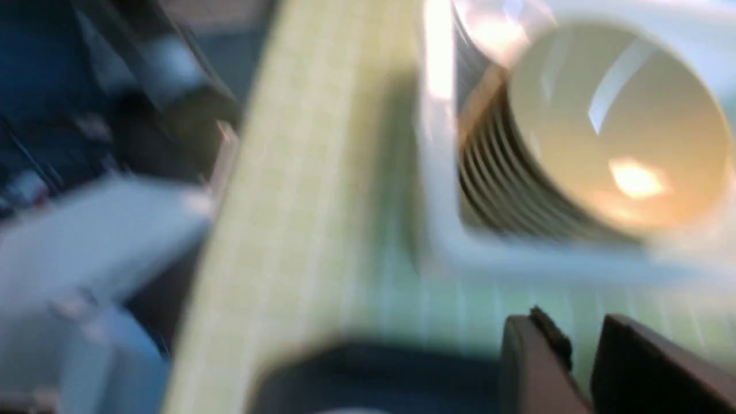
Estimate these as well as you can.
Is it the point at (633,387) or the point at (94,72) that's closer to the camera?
The point at (633,387).
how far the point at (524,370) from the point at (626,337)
Approx. 2.2 cm.
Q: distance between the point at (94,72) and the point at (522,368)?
Approx. 39.0 cm.
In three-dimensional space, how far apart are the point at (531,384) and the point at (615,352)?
Approx. 2.5 cm.
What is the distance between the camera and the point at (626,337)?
Approx. 9.6 cm.
